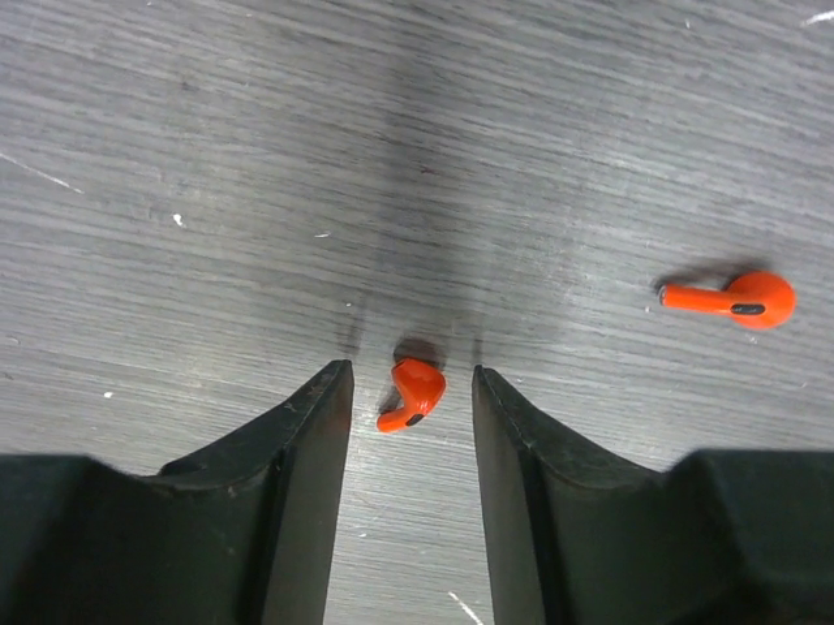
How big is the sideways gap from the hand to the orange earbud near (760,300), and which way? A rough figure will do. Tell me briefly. 9 centimetres right.
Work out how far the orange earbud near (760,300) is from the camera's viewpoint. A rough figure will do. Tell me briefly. Its depth is about 13 centimetres.
